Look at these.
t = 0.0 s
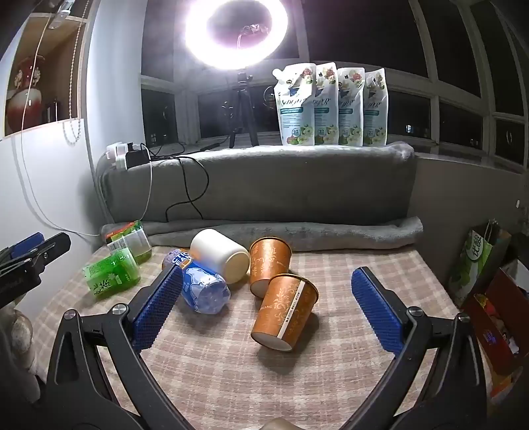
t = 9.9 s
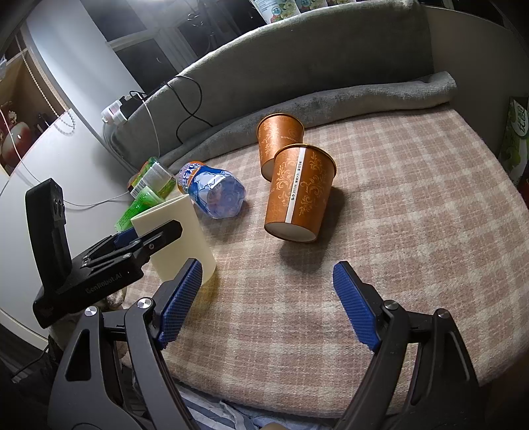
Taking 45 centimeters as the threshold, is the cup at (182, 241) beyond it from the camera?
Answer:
Nope.
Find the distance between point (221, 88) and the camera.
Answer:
34.2 centimeters or so.
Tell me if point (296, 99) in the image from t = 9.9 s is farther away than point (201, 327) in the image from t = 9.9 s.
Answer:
Yep.
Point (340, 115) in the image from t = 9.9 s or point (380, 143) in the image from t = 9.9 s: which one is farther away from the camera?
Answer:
My answer is point (340, 115) in the image from t = 9.9 s.
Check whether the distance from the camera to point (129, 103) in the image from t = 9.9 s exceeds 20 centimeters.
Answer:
Yep.
